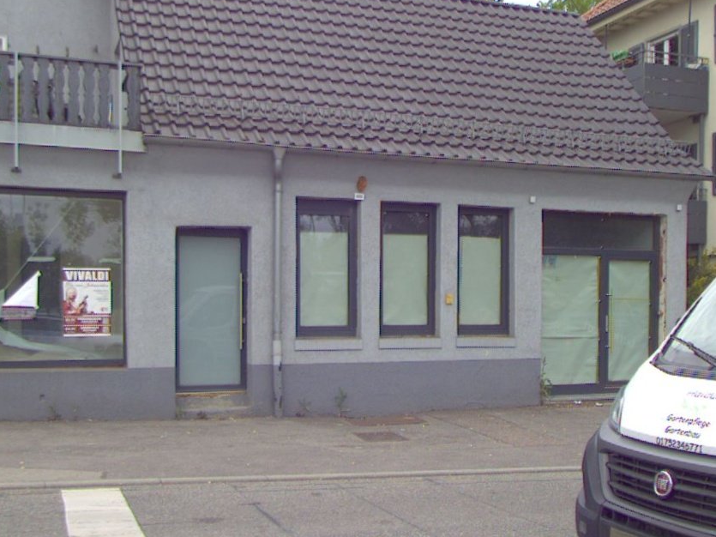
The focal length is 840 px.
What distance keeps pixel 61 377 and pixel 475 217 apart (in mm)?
6422

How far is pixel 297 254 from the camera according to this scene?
39.0ft

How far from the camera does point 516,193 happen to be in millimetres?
13036

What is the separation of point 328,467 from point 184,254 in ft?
14.5

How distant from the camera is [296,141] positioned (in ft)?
37.1

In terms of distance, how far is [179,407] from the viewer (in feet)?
35.9

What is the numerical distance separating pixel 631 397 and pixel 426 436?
220 inches

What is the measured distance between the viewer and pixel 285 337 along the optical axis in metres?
11.5

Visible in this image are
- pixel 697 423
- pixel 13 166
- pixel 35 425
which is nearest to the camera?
pixel 697 423

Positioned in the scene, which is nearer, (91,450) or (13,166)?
(91,450)

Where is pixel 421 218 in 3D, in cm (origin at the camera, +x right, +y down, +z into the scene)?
(93, -70, 1264)

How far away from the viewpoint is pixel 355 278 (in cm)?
1201

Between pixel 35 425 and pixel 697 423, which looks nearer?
pixel 697 423

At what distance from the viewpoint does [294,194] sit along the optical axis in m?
11.9

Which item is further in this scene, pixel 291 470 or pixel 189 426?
pixel 189 426

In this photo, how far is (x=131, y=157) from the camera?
35.3 feet

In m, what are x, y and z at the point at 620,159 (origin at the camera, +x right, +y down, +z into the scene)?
(4.06, -1.61, 13.46)

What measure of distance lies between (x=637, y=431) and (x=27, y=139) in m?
8.41

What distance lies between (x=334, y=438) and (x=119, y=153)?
4454 millimetres

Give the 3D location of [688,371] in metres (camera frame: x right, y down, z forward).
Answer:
(1.67, 0.50, 4.35)

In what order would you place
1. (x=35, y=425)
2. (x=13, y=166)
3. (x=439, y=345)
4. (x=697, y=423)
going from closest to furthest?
(x=697, y=423) < (x=35, y=425) < (x=13, y=166) < (x=439, y=345)

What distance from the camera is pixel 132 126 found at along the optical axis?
10.6 meters

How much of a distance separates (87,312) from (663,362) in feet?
26.2
